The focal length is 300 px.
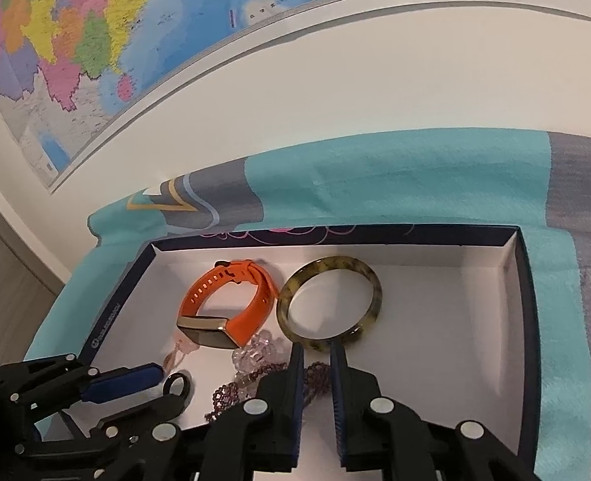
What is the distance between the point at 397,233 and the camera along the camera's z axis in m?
0.152

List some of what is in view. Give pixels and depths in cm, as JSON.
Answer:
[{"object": "purple beads", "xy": [235, 390], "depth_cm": 13.3}]

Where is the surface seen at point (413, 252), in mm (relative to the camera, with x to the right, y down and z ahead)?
(65, 6, 154)

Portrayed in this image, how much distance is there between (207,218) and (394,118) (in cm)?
23.3

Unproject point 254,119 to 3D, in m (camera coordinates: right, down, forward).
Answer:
(-0.037, -0.109, 0.247)

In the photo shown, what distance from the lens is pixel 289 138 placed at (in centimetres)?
24.8

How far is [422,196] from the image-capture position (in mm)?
207

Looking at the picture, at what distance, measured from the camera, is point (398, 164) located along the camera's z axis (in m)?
0.203

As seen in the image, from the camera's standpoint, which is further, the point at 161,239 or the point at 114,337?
the point at 161,239

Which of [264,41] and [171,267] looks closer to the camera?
[264,41]

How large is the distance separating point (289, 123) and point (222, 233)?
0.355 feet

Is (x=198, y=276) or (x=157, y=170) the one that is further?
(x=157, y=170)

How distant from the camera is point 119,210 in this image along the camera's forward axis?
0.408 meters

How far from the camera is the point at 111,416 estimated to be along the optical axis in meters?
0.114

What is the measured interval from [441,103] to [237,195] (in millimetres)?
204

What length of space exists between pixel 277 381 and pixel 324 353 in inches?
2.36

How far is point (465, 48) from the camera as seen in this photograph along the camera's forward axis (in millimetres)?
138

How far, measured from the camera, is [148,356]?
0.642 feet
